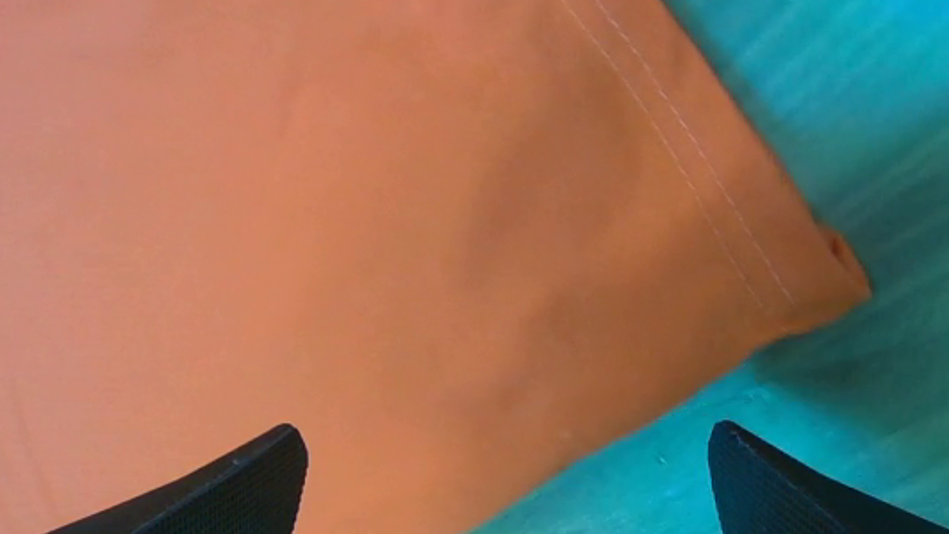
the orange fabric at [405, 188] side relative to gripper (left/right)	left
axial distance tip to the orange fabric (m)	0.079
